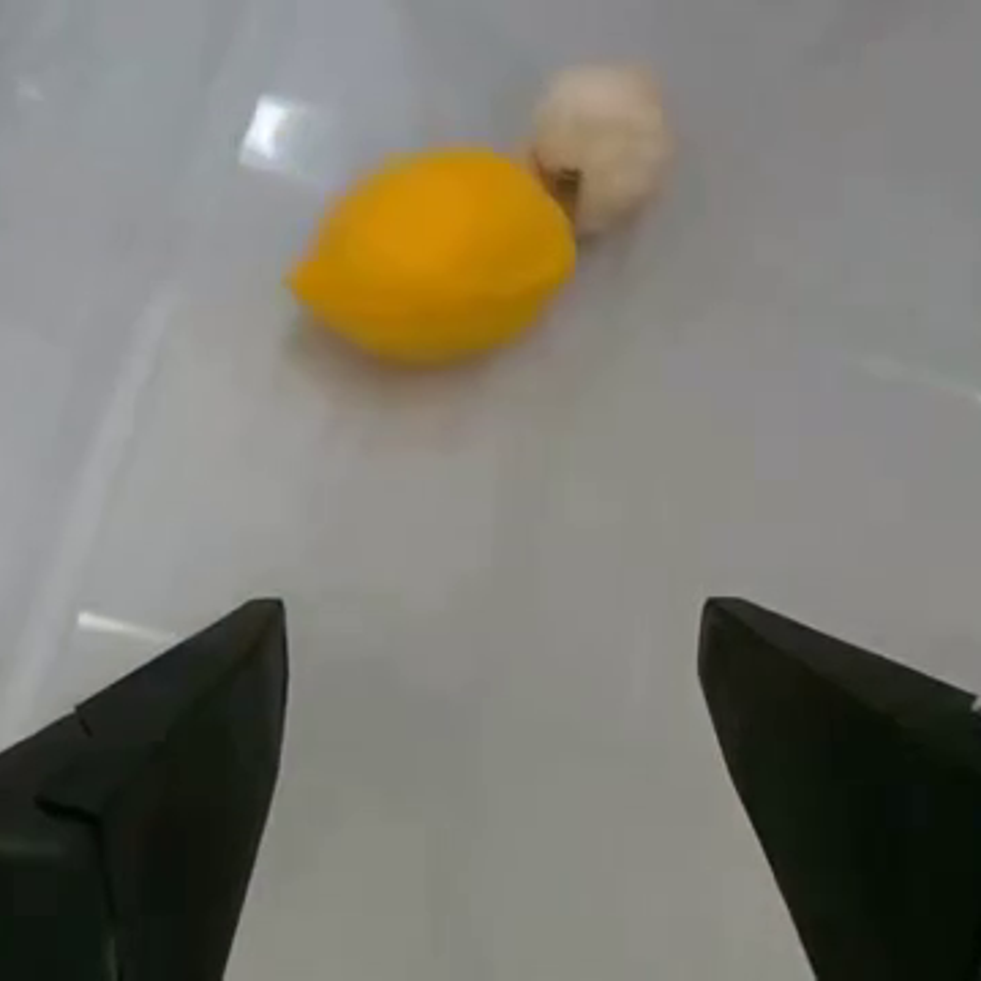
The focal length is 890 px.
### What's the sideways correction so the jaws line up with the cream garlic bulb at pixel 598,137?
Approximately 0.037 m right.

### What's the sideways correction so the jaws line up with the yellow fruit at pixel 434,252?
Approximately 0.006 m left.

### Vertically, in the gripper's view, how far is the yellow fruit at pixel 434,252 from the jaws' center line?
0.039 m up relative to the gripper axis.

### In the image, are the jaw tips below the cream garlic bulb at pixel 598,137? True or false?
True.

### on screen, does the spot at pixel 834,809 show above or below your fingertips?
In the frame, the spot at pixel 834,809 is below the fingertips.

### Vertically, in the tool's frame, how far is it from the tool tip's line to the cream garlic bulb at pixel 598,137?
Moving 0.066 m up aligns it.

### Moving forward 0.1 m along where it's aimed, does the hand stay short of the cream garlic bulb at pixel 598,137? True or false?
true

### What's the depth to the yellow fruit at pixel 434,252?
Depth: 0.205 m.

